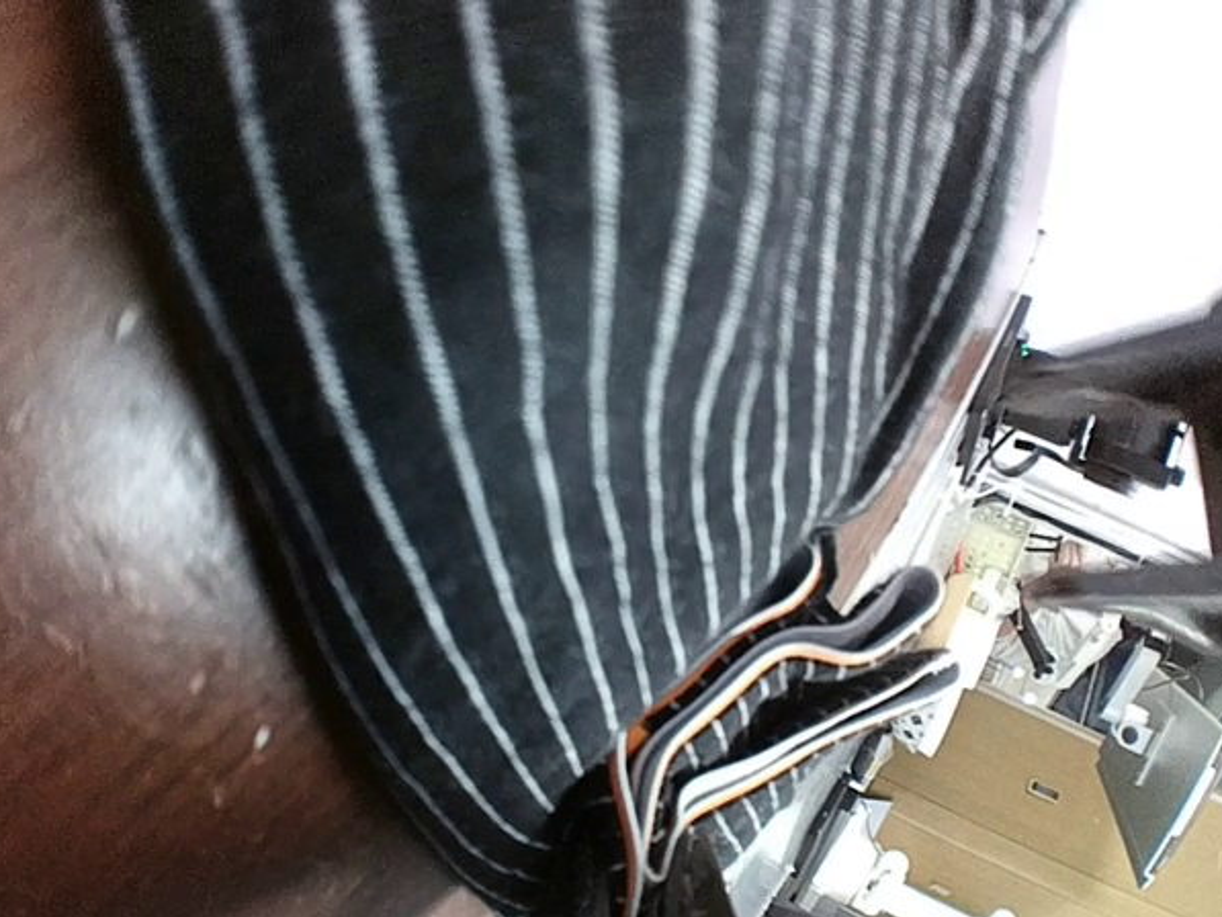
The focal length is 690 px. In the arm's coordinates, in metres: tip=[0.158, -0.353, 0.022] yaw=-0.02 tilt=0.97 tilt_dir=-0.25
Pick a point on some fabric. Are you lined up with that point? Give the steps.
Fabric: pixel (572, 369)
Spot straight below the gripper: (550, 806)
Gap right in the image ~ 0.000 m
Gap up in the image ~ 0.075 m
Image right, in the arm's axes = (cos(yaw), sin(yaw)) = (cos(-0.02), sin(-0.02)) = (1.000, -0.020)
Image up, in the arm's axes = (-sin(yaw), cos(yaw)) = (0.020, 1.000)
Move = gap right * image right + gap up * image up = 0.000 * (1.000, -0.020) + 0.075 * (0.020, 1.000) = (0.002, 0.075) m
Goal = tip + move = (0.158, -0.353) + (0.002, 0.075) = (0.160, -0.278) m
Length of the move = sqrt(0.002**2 + 0.075**2) = 0.075 m
Lined up (within 0.02 m)? 0.075 >= 0.02, so no
